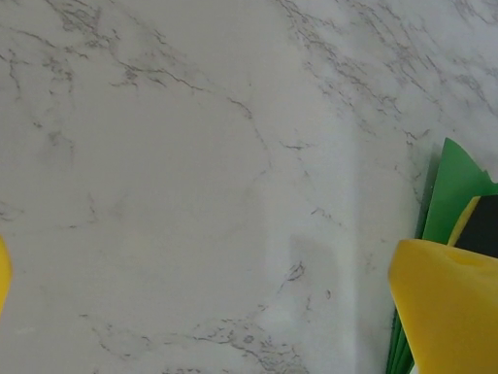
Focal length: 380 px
If we only count the gripper's forward direction, how far is the green paper seen at (461, 180) from the fingertips? Answer in a sentence.
The along-axis distance from the fingertips to the green paper seen at (461, 180) works out to 15.8 centimeters.

For alignment with the green paper seen at (461, 180), is a rightward move of the end effector required?
yes

